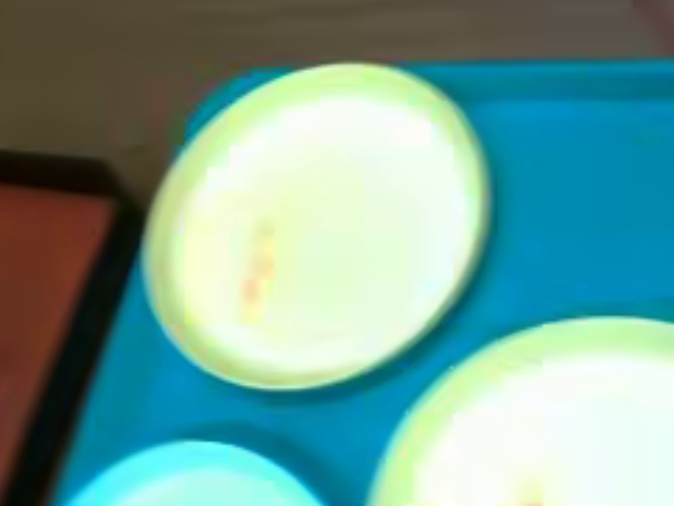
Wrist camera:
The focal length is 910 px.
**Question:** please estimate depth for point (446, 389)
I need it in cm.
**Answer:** 40.6 centimeters

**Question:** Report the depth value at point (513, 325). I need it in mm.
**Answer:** 430 millimeters

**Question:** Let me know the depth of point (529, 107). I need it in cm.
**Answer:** 47.1 centimeters

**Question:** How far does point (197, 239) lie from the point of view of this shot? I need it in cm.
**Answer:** 50.2 centimeters

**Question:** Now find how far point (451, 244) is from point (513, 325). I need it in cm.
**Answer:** 4.9 centimeters

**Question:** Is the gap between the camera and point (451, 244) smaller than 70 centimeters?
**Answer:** yes

